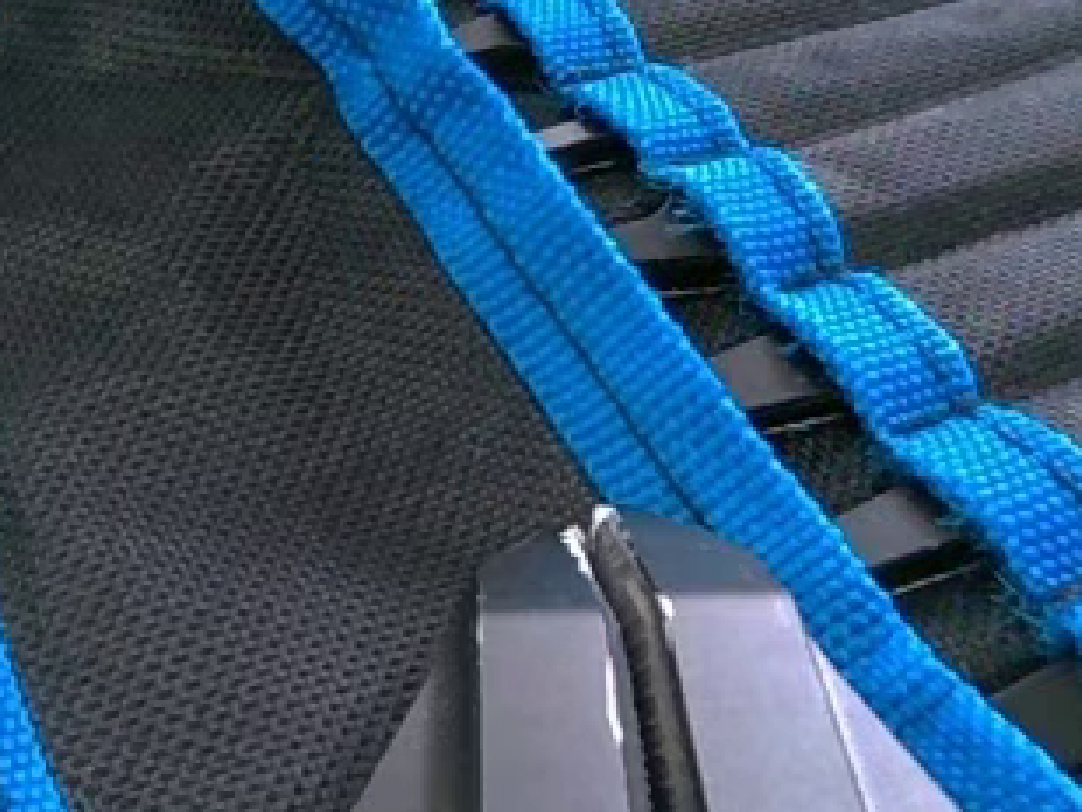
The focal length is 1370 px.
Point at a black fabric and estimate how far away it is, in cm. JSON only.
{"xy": [236, 442], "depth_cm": 11.4}
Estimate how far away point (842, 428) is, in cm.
11.3
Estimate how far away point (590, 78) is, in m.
0.138
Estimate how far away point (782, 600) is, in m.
0.078
